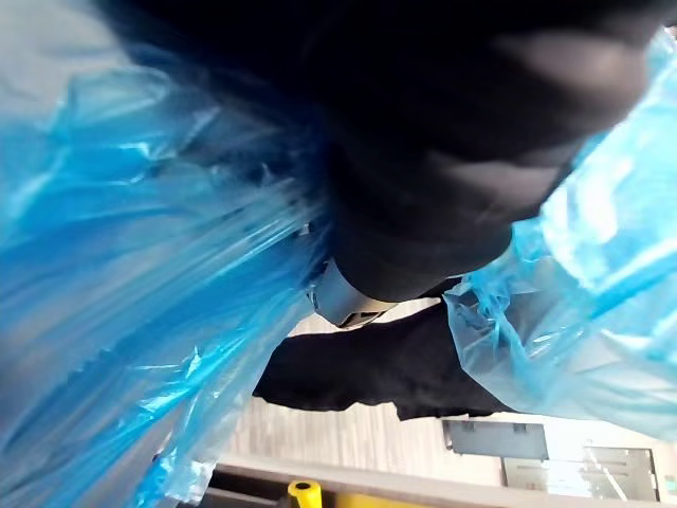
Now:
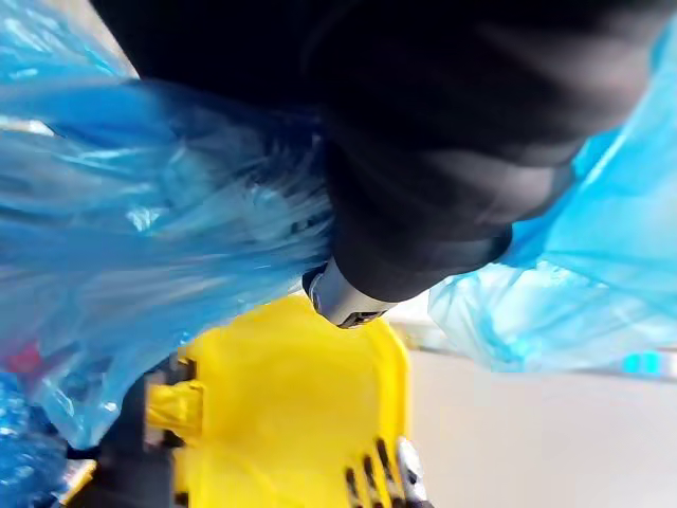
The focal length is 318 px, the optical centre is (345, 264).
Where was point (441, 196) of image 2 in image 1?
on the gripper
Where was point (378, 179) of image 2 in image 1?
on the gripper
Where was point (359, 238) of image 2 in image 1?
on the gripper
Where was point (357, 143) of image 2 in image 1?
on the gripper
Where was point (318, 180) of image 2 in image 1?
on the gripper
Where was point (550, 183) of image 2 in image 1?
on the gripper
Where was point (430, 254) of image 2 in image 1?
on the gripper
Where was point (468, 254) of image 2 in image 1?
on the gripper
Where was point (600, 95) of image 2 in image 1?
on the gripper
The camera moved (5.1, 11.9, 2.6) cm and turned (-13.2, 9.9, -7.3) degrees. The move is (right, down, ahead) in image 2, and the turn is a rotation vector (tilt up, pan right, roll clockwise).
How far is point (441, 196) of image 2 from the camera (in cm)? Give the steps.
Match in image 1: it moves with the camera, so can't triangulate
Depth: about 6.7 cm
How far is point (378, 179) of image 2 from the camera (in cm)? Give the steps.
Match in image 1: it moves with the camera, so can't triangulate
Depth: about 7.2 cm
